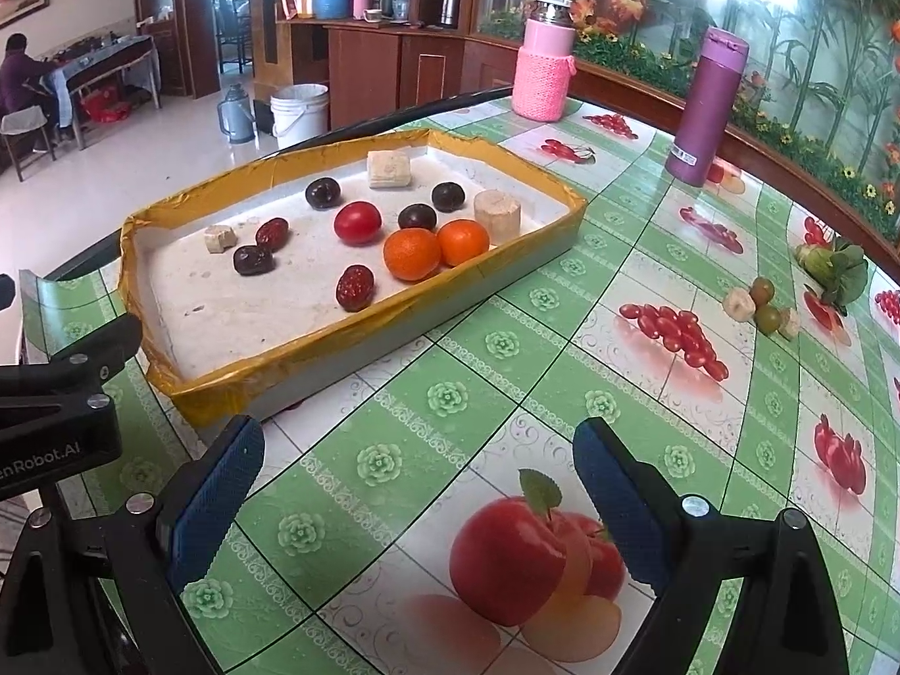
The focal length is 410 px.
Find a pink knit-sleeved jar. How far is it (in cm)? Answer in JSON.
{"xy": [542, 64], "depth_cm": 44.7}
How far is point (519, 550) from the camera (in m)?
0.146
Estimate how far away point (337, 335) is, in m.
0.168
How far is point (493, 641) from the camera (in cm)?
11.9
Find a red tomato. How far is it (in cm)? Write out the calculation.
Pixel: (356, 222)
Endpoints: (333, 223), (381, 223)
Size in pixels = 381 - 333 = 48 px
Physical size: about 3.3 cm
Distance = focal length * physical size / size in pixels = 410 * 3.3 / 48 = 28.2 cm
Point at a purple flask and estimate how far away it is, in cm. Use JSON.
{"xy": [708, 106], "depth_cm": 35.8}
